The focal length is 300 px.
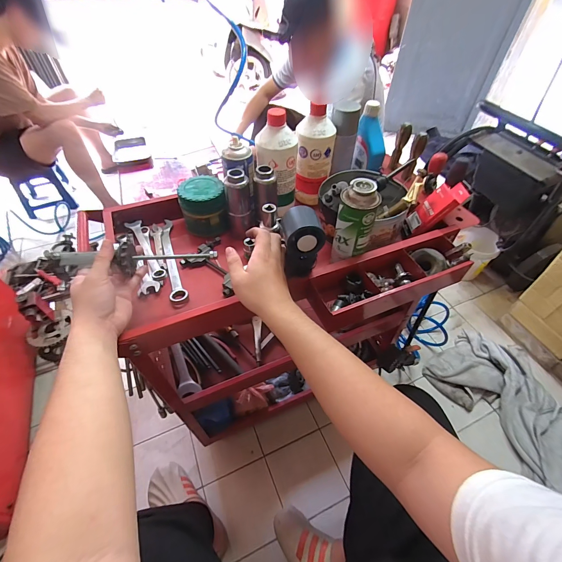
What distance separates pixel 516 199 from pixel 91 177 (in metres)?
2.058

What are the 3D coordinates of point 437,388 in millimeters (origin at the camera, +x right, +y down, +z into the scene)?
(587, 402, 1132)

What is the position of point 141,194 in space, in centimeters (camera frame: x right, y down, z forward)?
(-78.0, -48.7, 169.0)

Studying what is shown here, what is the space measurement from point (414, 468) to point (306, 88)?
5.073 feet

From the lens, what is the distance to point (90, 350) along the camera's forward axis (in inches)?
14.45

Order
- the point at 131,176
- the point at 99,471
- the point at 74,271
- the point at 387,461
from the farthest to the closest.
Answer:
the point at 131,176
the point at 74,271
the point at 387,461
the point at 99,471

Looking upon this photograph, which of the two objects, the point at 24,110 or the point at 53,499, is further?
the point at 24,110

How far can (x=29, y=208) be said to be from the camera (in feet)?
6.103

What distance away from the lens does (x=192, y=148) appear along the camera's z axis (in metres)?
2.063

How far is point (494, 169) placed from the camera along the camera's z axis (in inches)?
48.10

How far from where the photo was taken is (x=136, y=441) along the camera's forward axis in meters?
1.060

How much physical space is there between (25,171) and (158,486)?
185.7 centimetres

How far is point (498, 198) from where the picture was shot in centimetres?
132.2

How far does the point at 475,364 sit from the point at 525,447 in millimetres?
283

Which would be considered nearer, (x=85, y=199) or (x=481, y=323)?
(x=481, y=323)

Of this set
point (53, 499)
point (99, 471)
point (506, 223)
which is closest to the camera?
point (53, 499)

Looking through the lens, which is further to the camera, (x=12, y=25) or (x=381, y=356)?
(x=12, y=25)

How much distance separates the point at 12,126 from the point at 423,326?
2216 mm

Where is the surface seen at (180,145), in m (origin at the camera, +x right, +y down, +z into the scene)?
(-0.690, -0.932, 2.079)

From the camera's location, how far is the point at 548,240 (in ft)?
4.364

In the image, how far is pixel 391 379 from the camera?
114.5 cm

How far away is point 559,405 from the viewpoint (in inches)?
42.25
